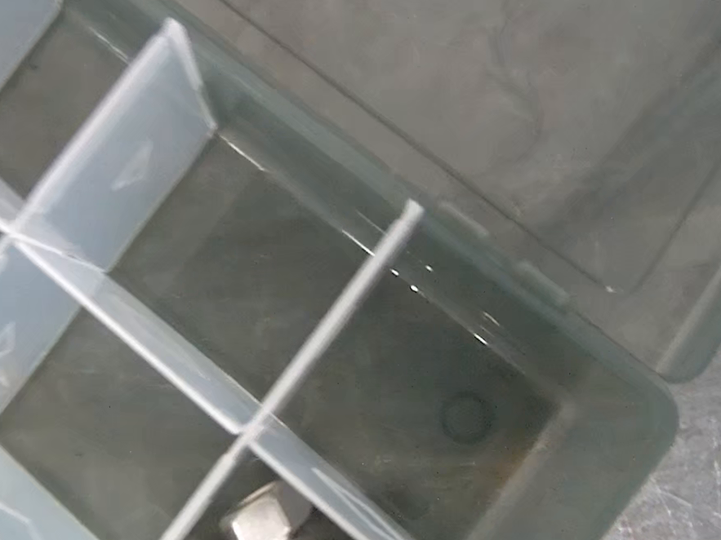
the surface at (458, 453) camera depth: 181 mm
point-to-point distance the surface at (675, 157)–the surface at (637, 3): 51 mm
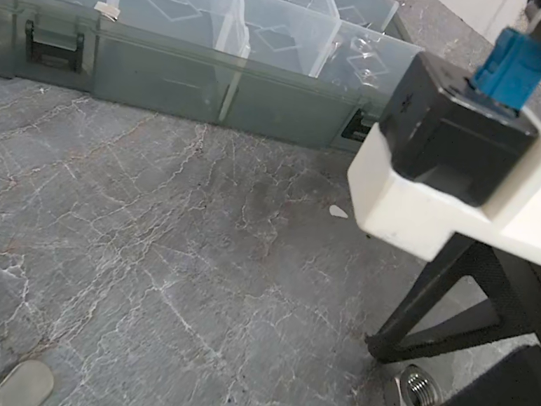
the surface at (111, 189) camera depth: 229 mm
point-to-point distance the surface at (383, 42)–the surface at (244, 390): 239 mm
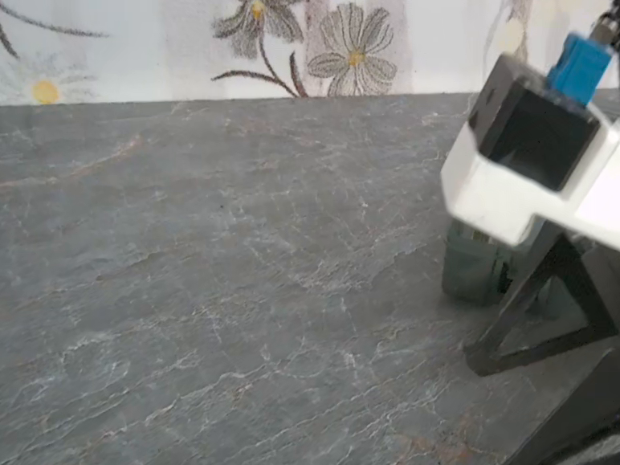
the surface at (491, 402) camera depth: 280 mm
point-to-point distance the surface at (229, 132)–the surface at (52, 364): 245 mm
